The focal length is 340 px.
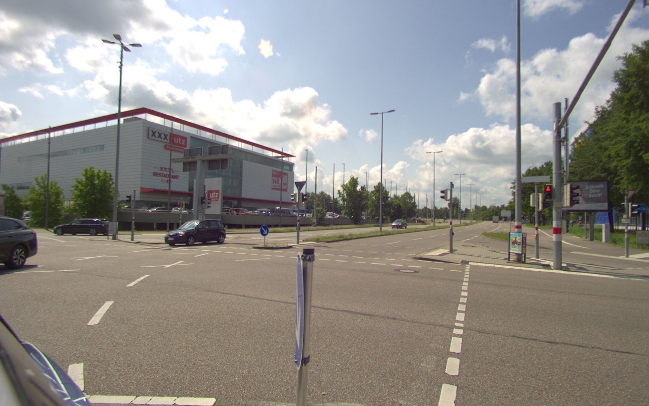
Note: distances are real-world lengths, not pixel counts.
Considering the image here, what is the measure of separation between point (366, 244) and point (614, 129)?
1010 inches

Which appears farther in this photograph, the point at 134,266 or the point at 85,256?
the point at 85,256

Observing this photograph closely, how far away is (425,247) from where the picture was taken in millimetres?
19816

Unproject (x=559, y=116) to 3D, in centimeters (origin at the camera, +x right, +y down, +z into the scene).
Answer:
(915, -315, 1283)

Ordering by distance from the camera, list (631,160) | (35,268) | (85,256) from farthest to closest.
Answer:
1. (631,160)
2. (85,256)
3. (35,268)

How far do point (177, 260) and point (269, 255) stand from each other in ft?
12.6

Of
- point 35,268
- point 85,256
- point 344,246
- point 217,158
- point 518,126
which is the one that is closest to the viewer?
point 35,268

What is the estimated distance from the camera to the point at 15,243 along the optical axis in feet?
30.7

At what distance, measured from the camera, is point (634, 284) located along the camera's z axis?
9692 mm

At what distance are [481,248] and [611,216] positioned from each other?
145 feet

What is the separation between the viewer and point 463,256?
14.9m

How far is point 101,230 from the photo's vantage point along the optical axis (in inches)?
1153

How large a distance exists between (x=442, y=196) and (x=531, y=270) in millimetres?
6114

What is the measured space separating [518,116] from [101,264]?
16871 millimetres

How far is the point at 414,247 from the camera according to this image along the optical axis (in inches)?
787

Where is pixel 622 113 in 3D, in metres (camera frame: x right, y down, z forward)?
(28.29, -7.97, 31.44)

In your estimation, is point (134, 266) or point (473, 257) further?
point (473, 257)

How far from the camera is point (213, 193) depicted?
40.2 metres

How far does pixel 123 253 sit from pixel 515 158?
1722cm

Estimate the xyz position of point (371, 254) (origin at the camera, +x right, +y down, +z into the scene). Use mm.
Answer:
(2467, 2392, 15875)

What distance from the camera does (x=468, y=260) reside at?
13947 millimetres

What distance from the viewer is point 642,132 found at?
26.4 m

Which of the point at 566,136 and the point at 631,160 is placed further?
the point at 631,160
